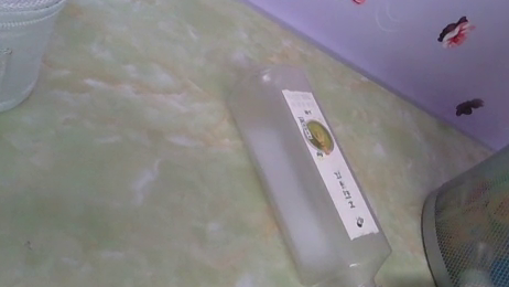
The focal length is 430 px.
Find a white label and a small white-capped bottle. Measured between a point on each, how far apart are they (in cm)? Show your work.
White label: at (354, 211), depth ≈ 30.9 cm
Small white-capped bottle: at (337, 243), depth ≈ 29.1 cm
Difference across the image ≈ 2.4 cm
Depth difference = 30.9 - 29.1 = 1.8 cm
Total distance = √(difference across the image² + depth difference²) = √(2.4² + 1.8²) = 3.0 cm
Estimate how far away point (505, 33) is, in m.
0.548
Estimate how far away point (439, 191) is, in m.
0.483
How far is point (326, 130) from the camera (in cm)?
33.8
